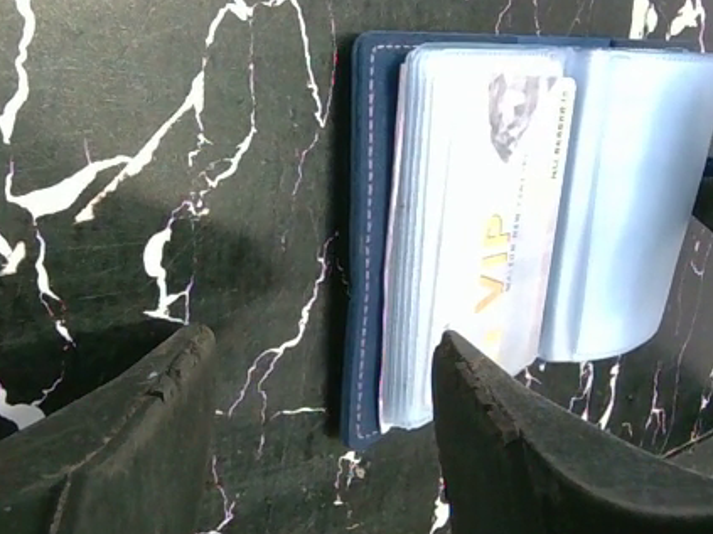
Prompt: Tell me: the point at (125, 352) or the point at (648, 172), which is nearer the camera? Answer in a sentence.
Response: Measured from the camera, the closer of the point at (125, 352) and the point at (648, 172) is the point at (125, 352).

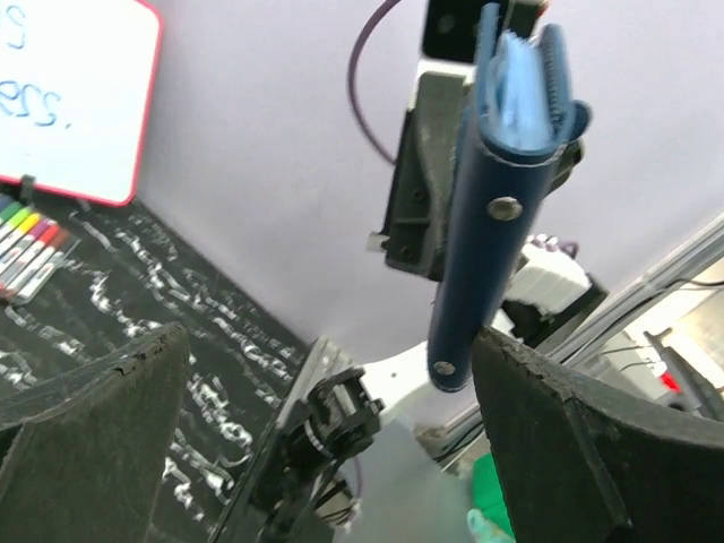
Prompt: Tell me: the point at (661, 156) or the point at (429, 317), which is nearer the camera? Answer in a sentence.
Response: Measured from the camera, the closer of the point at (661, 156) and the point at (429, 317) is the point at (661, 156).

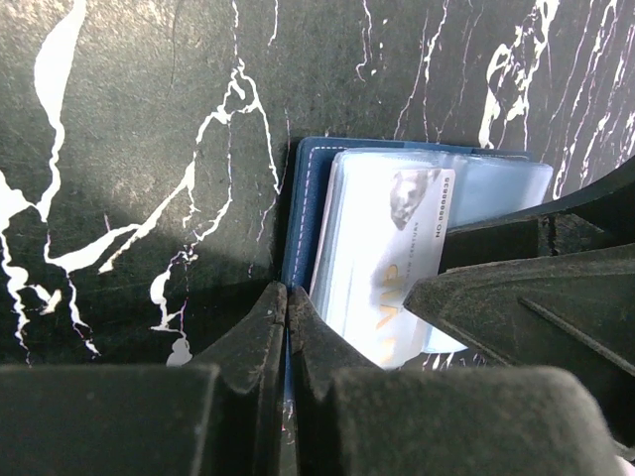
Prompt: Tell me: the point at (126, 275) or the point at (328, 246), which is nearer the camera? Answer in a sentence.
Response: Measured from the camera, the closer of the point at (126, 275) and the point at (328, 246) is the point at (126, 275).

